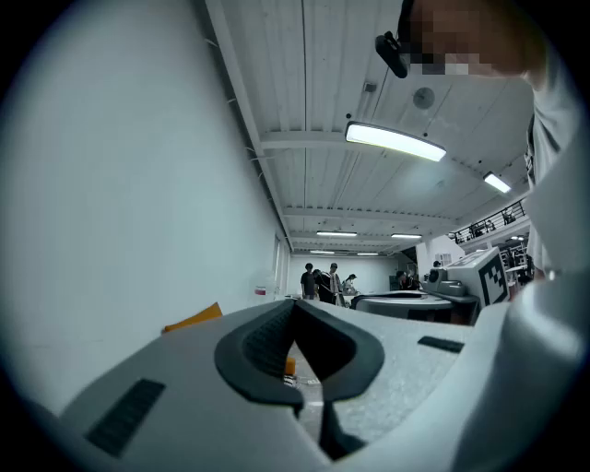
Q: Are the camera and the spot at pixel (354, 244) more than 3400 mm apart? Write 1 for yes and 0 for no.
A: 1
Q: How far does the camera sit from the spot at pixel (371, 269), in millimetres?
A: Maybe 5113 mm.
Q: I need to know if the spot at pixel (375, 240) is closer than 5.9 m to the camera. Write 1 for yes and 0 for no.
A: 1
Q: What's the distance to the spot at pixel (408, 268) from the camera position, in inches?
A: That's 194.0 in.
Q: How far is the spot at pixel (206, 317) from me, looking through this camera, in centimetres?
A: Around 85.9 cm.
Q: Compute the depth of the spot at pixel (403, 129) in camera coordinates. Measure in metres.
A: Somewhere near 1.158 m.
